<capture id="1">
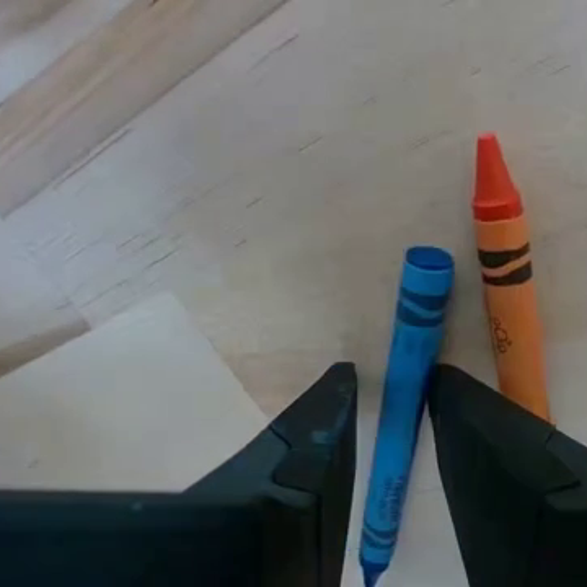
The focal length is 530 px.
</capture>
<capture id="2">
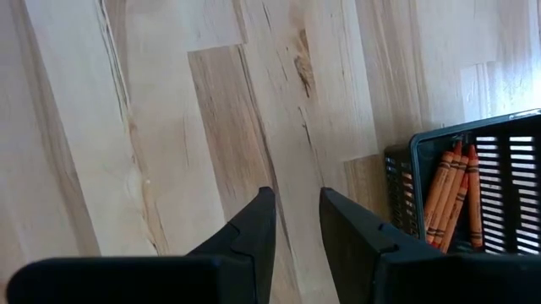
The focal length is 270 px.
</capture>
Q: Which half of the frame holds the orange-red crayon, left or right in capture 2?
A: Right.
